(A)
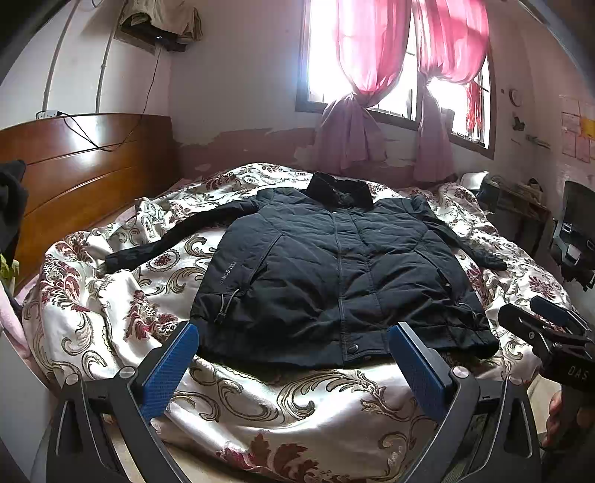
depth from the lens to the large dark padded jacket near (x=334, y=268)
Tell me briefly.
Estimated at 15.7 inches.
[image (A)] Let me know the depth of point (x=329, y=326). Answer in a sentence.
Its depth is about 11.5 inches.
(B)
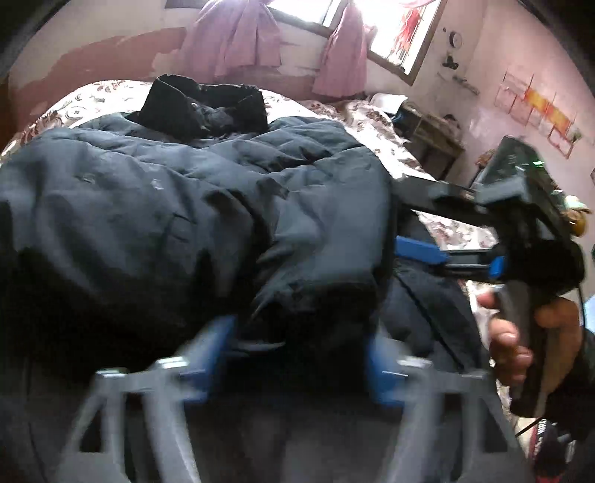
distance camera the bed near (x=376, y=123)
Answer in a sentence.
It's about 40.4 inches away.
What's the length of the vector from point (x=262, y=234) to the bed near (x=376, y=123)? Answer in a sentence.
That's roughly 48.5 inches.
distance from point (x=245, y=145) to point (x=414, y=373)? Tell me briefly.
Roughly 11.7 inches.
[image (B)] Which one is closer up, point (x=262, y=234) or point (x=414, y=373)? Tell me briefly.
Should be point (x=414, y=373).
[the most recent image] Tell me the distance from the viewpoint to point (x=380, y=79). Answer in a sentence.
It's roughly 45.7 inches from the lens.
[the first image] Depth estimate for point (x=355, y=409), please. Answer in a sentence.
I'd estimate 7.2 inches.
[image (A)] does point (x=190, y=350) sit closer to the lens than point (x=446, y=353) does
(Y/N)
Y
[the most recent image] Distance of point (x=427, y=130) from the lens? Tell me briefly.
About 52.0 inches from the camera.
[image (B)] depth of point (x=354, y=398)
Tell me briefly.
4.8 inches from the camera.
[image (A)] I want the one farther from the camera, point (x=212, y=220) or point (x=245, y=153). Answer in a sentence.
Point (x=245, y=153), it's more distant.
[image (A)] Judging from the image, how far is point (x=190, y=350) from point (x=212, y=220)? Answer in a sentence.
My estimate is 17.9 inches.
